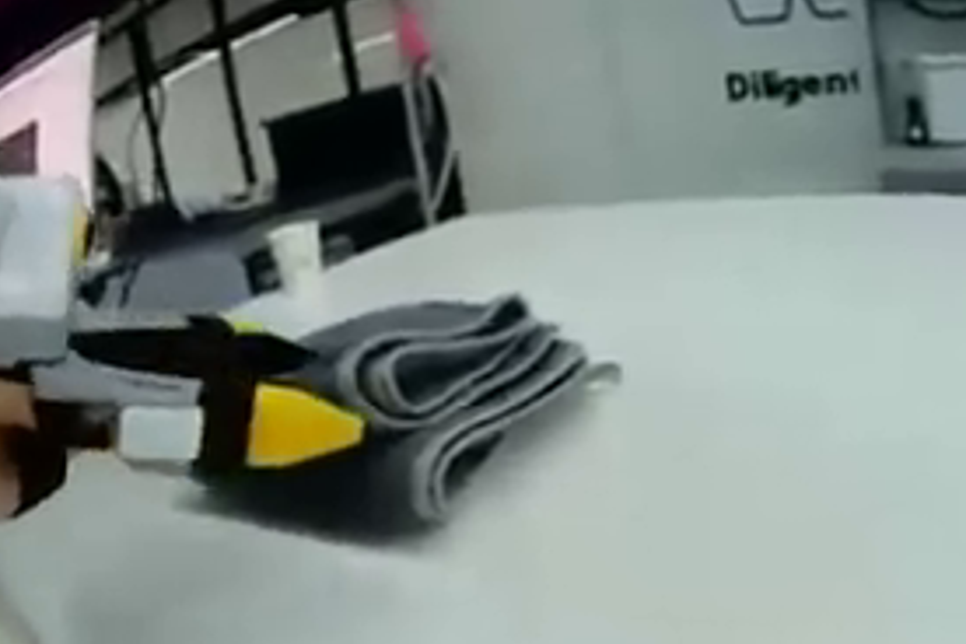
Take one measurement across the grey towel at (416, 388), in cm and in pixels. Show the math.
True span ≈ 18.3 cm
Opposite edges: (280, 517), (514, 296)
Span in the image = √((514 - 280)² + (517 - 296)²) = 322 px
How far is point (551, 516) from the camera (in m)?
0.33
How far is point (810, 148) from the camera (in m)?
2.43
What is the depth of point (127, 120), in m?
4.76
